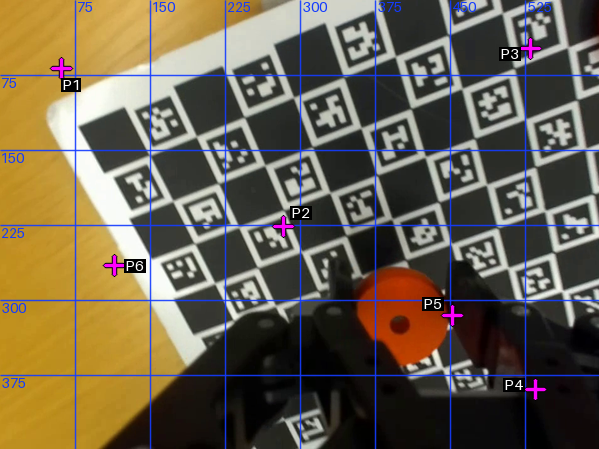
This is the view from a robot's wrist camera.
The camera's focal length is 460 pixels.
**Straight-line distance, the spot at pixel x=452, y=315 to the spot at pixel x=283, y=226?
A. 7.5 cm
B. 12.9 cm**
A

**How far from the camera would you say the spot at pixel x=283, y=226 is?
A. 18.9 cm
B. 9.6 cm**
A

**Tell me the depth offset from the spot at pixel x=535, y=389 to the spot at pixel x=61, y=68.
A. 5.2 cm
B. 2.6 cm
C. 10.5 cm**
C

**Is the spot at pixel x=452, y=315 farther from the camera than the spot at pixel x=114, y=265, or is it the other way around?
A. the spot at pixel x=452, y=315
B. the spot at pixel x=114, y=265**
B

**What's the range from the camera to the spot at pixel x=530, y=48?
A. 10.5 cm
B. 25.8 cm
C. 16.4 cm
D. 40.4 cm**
C

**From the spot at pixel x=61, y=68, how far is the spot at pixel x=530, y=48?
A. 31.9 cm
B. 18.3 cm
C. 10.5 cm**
B

